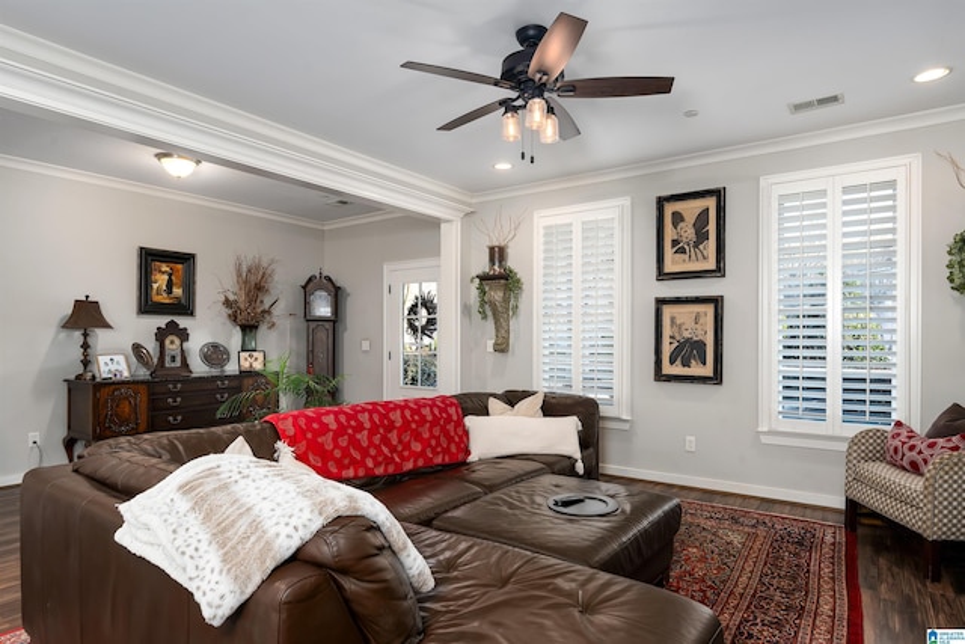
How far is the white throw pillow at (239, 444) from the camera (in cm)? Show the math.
Edge pixels: (224, 452), (254, 455)
True size ~ 14.2 cm
Size in pixels = sqrt((254 - 224)**2 + (455 - 452)**2) = 30 px
Focal length ~ 550 px
Distance from the camera = focal length * true size / size in pixels = 550 * 14.2 / 30 = 260.3 cm
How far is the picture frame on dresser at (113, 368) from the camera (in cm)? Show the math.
Edge pixels: (96, 368), (130, 368)
True size ~ 30.2 cm
Size in pixels = 130 - 96 = 34 px
Distance from the camera = focal length * true size / size in pixels = 550 * 30.2 / 34 = 488.5 cm
